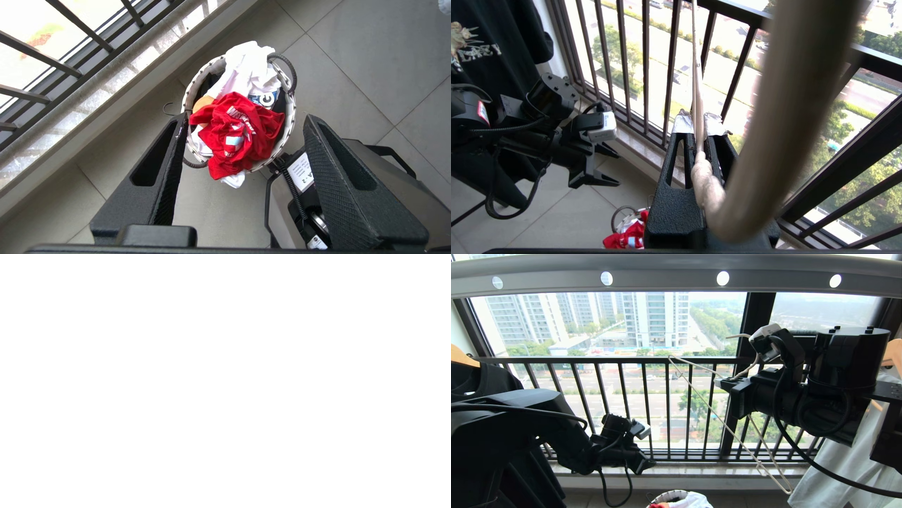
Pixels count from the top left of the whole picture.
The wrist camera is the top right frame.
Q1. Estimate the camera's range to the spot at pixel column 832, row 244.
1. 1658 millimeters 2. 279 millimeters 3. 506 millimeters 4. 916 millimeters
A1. 4

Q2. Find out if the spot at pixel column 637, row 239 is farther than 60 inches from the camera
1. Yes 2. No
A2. 2

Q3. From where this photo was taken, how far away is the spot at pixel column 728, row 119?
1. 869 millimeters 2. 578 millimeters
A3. 1

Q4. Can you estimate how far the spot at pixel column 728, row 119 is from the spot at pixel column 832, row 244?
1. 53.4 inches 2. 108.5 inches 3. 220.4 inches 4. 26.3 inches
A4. 4

